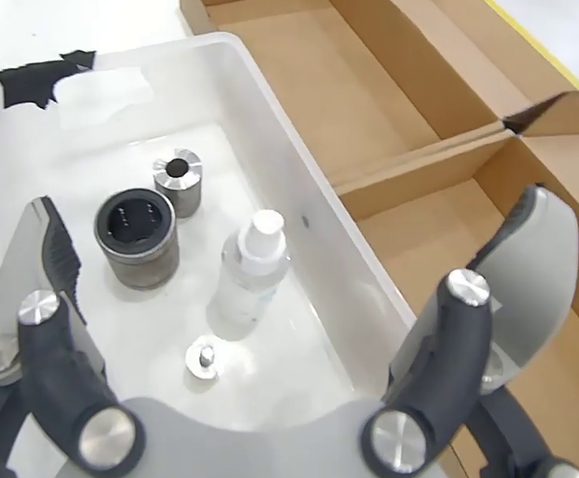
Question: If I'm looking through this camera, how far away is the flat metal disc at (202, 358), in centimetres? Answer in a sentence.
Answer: The z-distance from the camera to the flat metal disc at (202, 358) is 24.7 centimetres.

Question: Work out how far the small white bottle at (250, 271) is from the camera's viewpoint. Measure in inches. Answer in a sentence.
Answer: The camera is separated from the small white bottle at (250, 271) by 8.4 inches.

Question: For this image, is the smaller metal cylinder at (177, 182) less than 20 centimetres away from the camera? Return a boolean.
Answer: False

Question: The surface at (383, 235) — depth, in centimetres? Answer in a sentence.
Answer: The estimated depth of the surface at (383, 235) from the camera is 35.6 centimetres.

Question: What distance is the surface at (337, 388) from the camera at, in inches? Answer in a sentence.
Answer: The depth of the surface at (337, 388) is 11.9 inches.

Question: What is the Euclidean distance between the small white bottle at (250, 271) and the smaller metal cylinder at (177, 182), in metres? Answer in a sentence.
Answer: The estimated distance from the smaller metal cylinder at (177, 182) to the small white bottle at (250, 271) is 0.112 metres.

